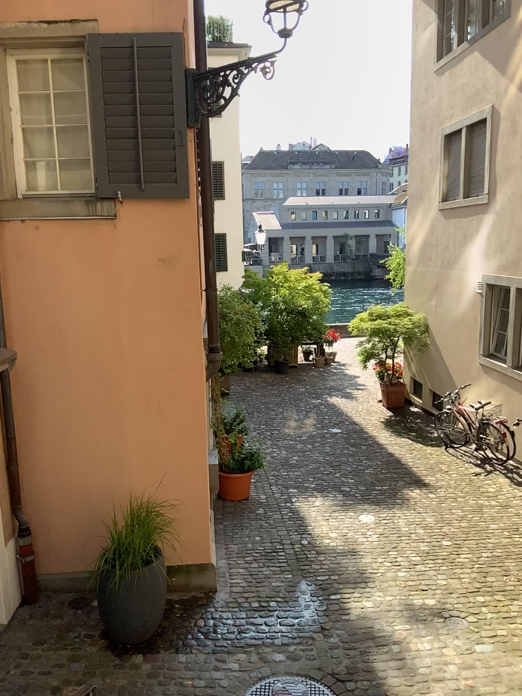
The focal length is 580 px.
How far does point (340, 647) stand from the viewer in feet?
14.7

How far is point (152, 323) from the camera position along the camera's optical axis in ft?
16.1

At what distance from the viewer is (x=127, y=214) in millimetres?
4766

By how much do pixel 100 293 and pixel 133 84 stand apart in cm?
168

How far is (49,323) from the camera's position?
4891mm

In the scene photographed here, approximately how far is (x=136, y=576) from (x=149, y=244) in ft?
8.58

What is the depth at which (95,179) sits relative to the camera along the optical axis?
4.70m

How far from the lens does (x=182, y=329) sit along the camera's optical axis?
4910mm

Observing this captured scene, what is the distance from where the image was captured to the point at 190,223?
474cm

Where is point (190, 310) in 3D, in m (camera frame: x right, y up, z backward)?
(-0.60, 0.30, -4.87)

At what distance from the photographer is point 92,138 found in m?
4.63

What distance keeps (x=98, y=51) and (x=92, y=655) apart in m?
4.68

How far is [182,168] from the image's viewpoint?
4.64 meters

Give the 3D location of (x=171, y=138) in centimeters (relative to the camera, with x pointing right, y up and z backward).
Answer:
(-72, 165, -461)

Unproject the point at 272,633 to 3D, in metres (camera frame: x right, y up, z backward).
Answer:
(0.08, -2.34, -4.70)
